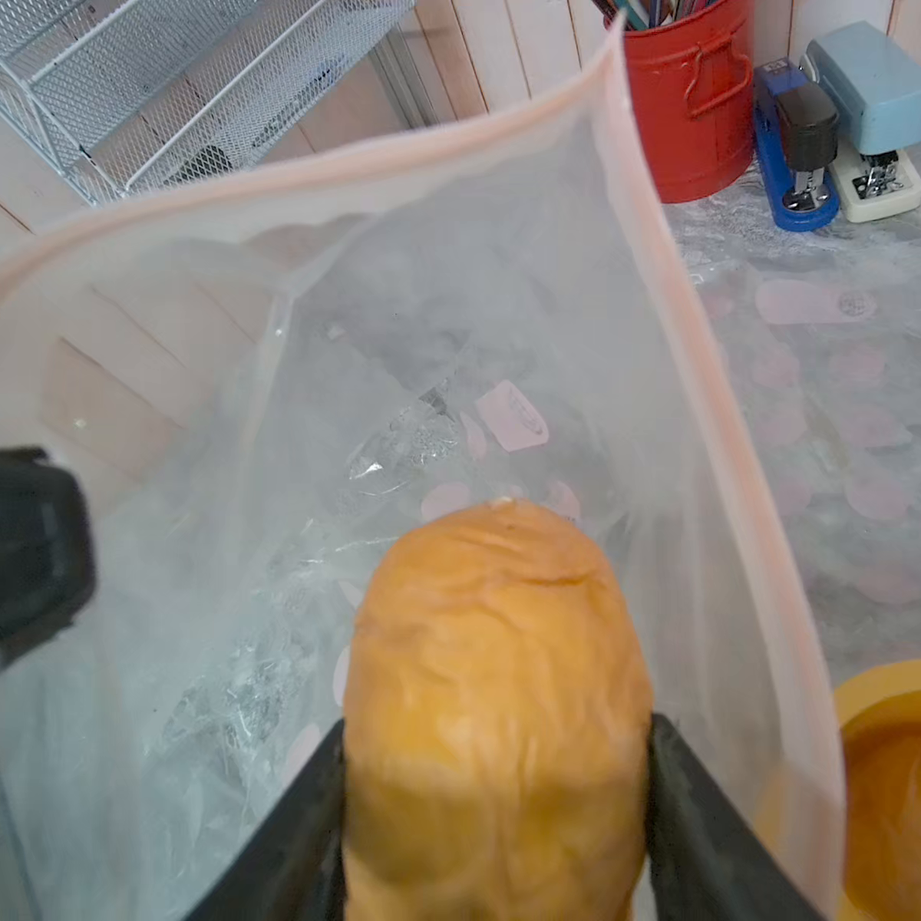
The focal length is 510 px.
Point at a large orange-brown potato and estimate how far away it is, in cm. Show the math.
Pixel: (500, 685)
Endpoints: (344, 709), (650, 711)
Span in the image = sqrt((650 - 344)^2 + (711 - 709)^2) = 306 px
Actual span ≈ 4.8 cm
Distance = focal length * actual span / span in the image = 510 * 4.8 / 306 = 8.0 cm
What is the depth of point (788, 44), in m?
0.406
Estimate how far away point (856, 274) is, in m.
0.310
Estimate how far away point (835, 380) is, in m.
0.283
